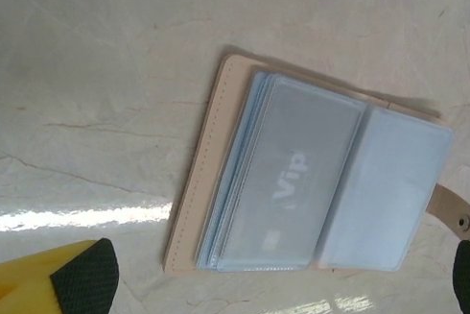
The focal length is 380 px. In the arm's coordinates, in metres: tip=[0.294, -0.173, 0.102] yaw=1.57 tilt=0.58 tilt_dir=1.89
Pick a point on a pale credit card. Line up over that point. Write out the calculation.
Pale credit card: at (293, 175)
Going straight down, the gripper lands at: (180, 155)
Gap right in the image ~ 0.051 m
Gap up in the image ~ -0.017 m
Image right, in the arm's axes = (cos(yaw), sin(yaw)) = (cos(1.57), sin(1.57)) = (0.001, 1.000)
Image up, in the arm's axes = (-sin(yaw), cos(yaw)) = (-1.000, 0.001)
Move = gap right * image right + gap up * image up = 0.051 * (0.001, 1.000) + (-0.017) * (-1.000, 0.001) = (0.017, 0.051) m
Goal = tip + move = (0.294, -0.173) + (0.017, 0.051) = (0.311, -0.122) m
Length of the move = sqrt(0.017**2 + 0.051**2) = 0.054 m
Lined up already (within 0.02 m)? 0.054 >= 0.02, so no
